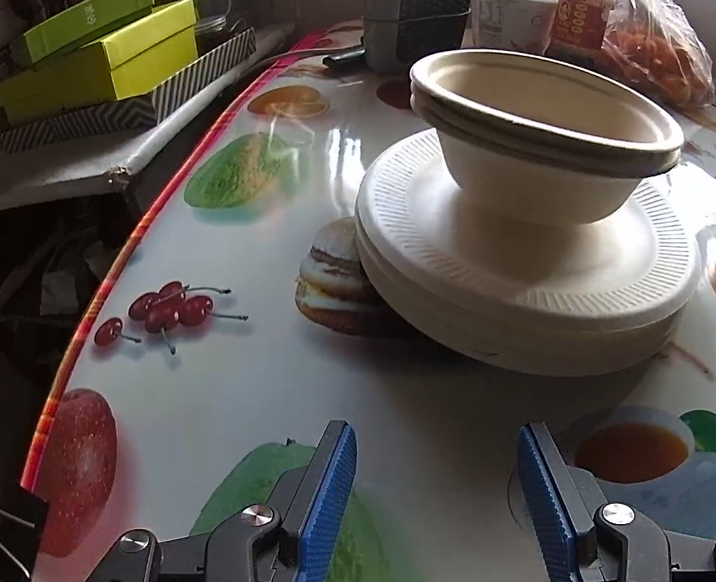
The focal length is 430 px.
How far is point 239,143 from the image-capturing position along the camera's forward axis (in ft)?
0.988

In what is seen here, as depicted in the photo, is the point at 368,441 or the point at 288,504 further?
the point at 368,441

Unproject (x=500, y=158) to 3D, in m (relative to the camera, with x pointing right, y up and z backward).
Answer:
(0.050, 0.049, -0.145)

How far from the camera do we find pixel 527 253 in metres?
0.180

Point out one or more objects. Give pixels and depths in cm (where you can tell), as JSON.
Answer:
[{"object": "plates", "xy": [525, 288], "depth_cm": 15.8}, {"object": "white tub", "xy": [509, 21], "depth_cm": 39.1}, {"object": "binder clip", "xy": [6, 525]}, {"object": "grey heater", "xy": [414, 5], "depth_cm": 32.1}, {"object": "red-labelled jar", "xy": [583, 16], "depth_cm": 33.5}, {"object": "desk", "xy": [492, 560], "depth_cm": 11.4}]

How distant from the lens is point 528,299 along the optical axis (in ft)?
0.480

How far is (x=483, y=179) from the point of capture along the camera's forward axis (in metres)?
0.170

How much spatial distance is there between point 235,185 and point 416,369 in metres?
0.172

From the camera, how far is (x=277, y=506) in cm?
8.1

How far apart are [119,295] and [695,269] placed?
29.0 centimetres

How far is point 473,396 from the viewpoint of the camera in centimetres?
15.6

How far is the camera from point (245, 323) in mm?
190

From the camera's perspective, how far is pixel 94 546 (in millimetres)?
125

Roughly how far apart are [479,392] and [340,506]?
0.269 ft

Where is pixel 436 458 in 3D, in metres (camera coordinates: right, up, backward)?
(0.027, -0.059, -0.142)

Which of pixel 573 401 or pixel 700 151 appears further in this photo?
pixel 700 151

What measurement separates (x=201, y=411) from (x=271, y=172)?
165mm

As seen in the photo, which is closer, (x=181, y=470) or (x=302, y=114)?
(x=181, y=470)
